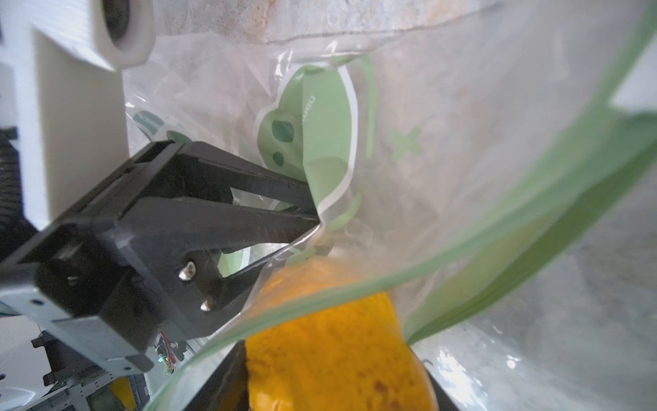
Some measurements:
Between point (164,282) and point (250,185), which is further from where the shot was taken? Point (250,185).
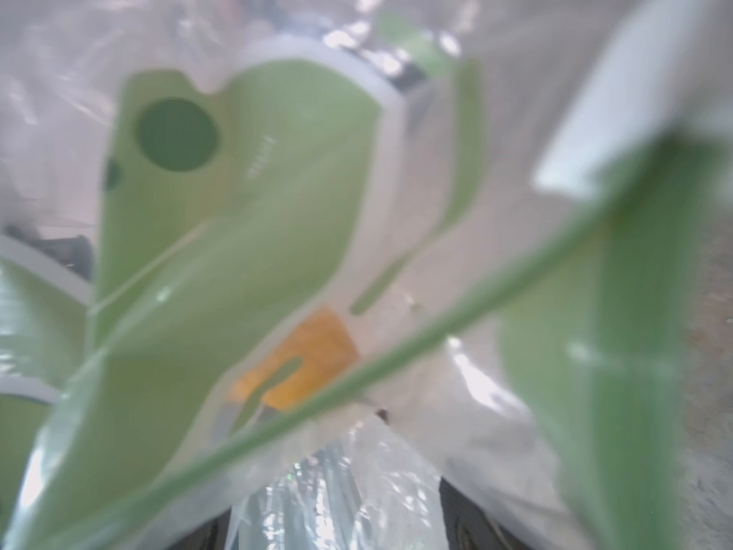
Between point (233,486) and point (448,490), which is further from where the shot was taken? Point (233,486).
